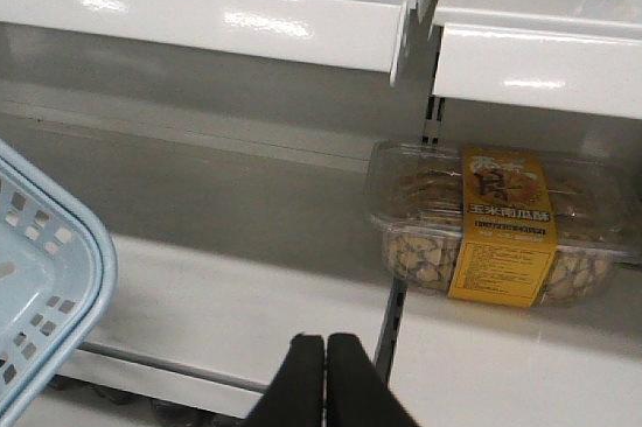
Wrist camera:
Along the camera axes (x right, y up, z backward), how far is the yellow label from the camera in each direction? Give signed values in mm.
Answer:
(147, -10, -462)
